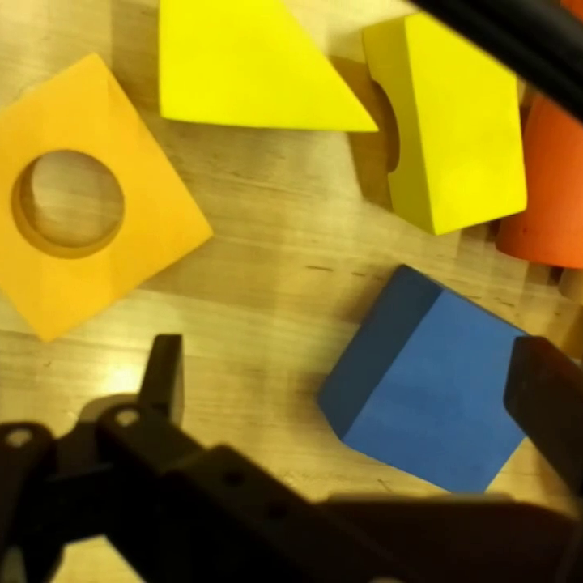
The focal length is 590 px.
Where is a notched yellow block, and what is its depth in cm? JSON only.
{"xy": [469, 129], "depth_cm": 20.8}
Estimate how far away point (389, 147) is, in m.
0.247
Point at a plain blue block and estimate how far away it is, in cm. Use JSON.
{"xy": [439, 397], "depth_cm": 24.4}
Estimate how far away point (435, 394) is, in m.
0.243
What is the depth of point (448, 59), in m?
0.200
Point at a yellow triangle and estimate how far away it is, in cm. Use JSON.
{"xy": [245, 73], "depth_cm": 19.2}
